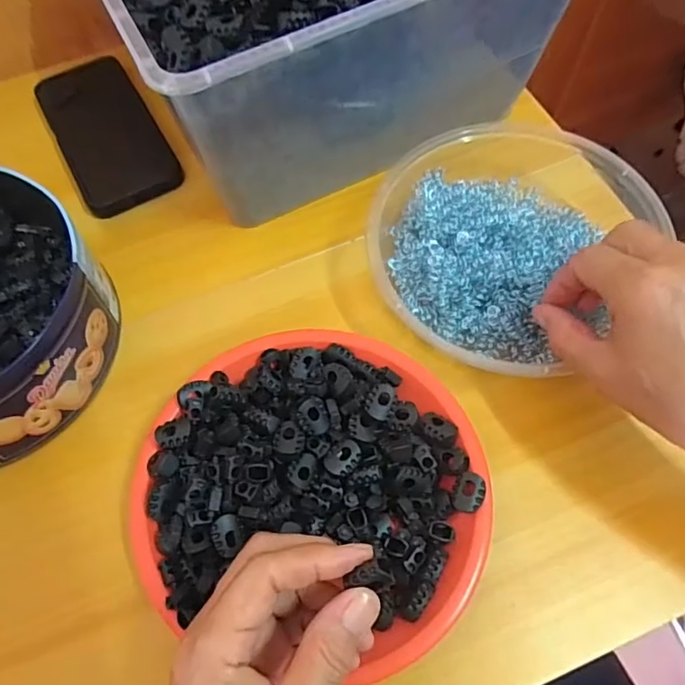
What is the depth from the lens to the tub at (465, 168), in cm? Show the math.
Edge pixels: (590, 140), (424, 341)
Actual span across the view ≈ 17.2 cm
Apparent span = sqrt((590 - 424)^2 + (341 - 140)^2) = 261 px
Focal length ≈ 530 px
Distance from the camera = focal length * actual span / apparent span = 530 * 17.2 / 261 = 34.9 cm
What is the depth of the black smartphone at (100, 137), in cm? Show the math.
Edge pixels: (77, 65), (143, 204)
Actual span across the view ≈ 13.1 cm
Apparent span = sqrt((143 - 77)^2 + (204 - 65)^2) = 154 px
Distance from the camera = focal length * actual span / apparent span = 530 * 13.1 / 154 = 45.1 cm
